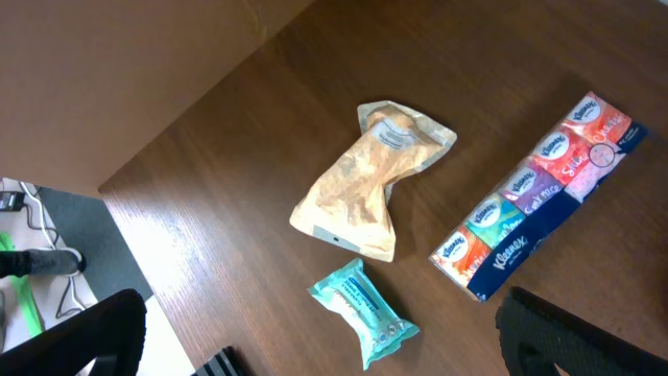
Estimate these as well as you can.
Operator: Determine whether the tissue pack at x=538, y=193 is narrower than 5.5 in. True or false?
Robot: true
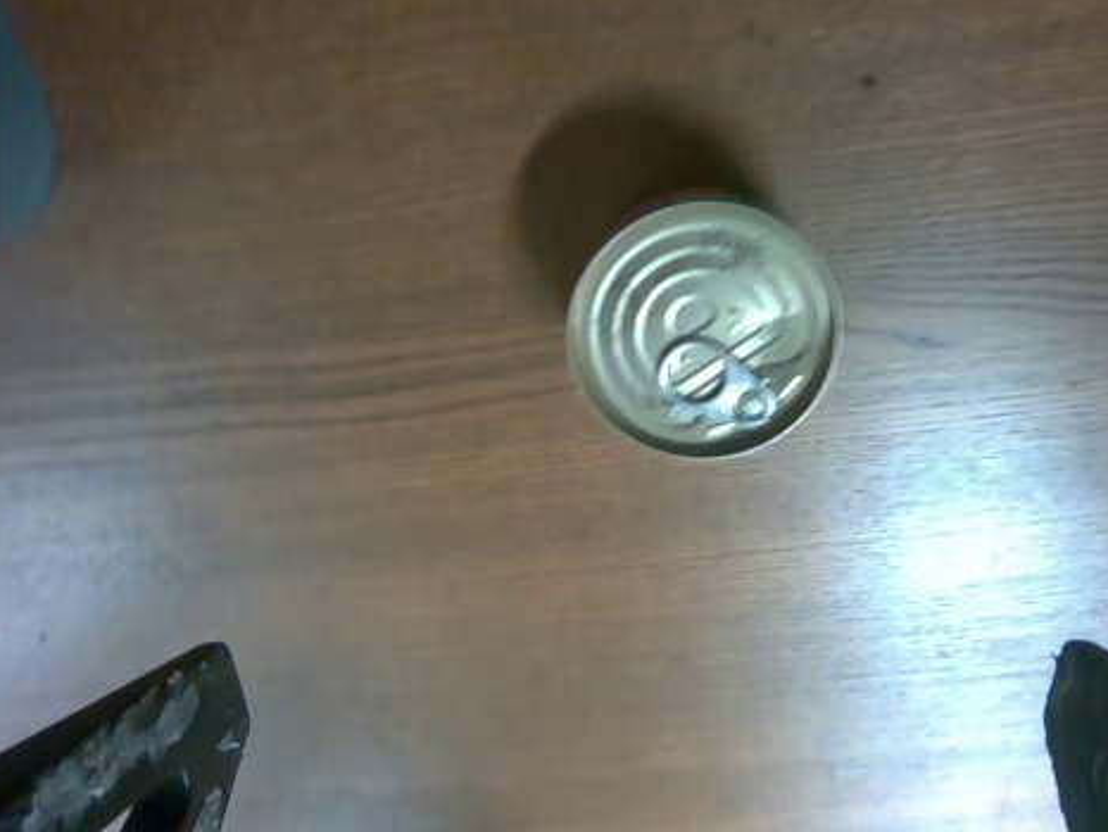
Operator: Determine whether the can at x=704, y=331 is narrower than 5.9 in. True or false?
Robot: true
